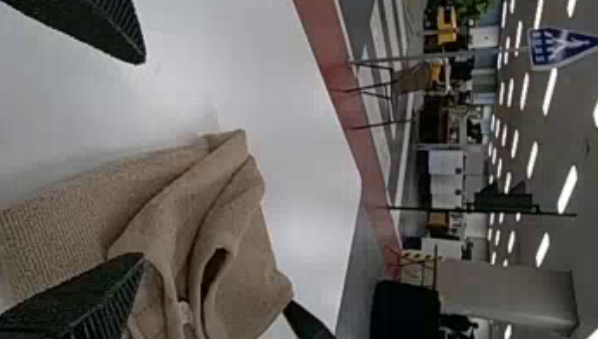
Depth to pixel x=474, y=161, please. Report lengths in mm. The depth is 8392 mm.
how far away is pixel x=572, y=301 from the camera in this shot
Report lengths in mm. It's roughly 5388 mm from the lens.
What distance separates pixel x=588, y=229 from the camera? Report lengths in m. About 4.999 m from the camera.
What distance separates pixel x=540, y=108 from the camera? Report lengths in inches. It's 272.1 in away.
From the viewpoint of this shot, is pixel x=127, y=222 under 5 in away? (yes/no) No.
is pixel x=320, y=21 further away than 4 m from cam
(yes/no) No.
